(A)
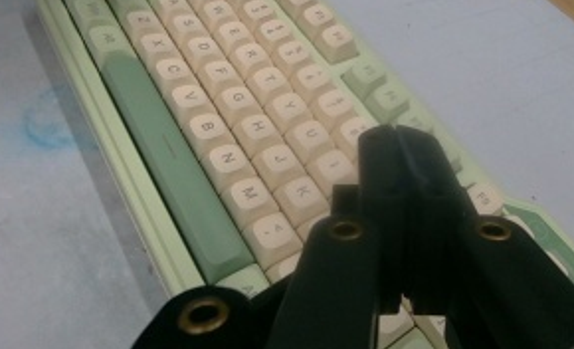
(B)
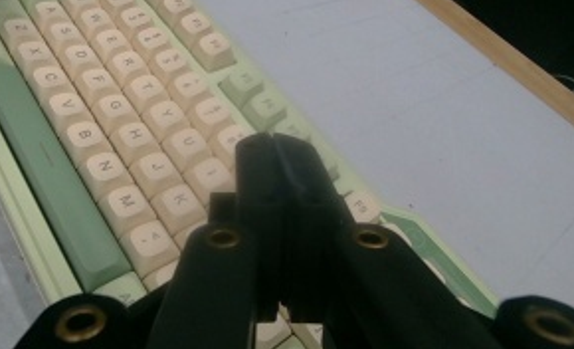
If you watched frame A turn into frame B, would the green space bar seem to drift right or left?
Left.
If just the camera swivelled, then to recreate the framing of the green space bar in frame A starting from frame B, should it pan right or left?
Left.
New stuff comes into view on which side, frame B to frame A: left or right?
Left.
